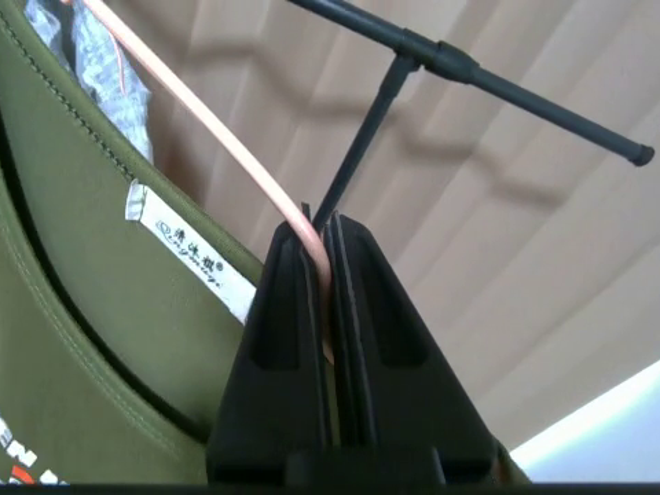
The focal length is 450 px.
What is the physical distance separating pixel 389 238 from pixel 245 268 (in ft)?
2.579

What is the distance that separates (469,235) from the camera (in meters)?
0.894

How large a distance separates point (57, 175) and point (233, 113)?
0.601 meters

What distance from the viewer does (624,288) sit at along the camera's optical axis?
2.330 ft

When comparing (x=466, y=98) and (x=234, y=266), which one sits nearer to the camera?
(x=234, y=266)

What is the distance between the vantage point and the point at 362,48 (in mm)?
645

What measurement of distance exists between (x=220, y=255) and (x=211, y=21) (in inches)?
23.75

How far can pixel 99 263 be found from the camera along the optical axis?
0.149 meters

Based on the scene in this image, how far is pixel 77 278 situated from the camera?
0.517 ft

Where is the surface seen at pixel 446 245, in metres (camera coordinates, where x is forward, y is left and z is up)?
(0.908, -0.228, 0.003)

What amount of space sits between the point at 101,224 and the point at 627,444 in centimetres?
88.0

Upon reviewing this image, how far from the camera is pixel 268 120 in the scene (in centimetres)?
72.3

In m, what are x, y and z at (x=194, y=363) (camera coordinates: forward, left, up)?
(0.139, 0.044, -0.037)

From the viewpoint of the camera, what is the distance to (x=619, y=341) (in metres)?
0.740

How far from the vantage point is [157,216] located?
0.126 metres

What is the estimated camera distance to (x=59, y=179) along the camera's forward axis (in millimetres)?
149

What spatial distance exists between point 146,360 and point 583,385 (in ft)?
2.732

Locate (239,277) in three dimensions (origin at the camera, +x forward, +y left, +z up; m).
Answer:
(0.118, 0.024, -0.008)

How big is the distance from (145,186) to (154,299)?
3.7 cm

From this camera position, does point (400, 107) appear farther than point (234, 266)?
Yes

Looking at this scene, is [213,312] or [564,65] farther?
[564,65]
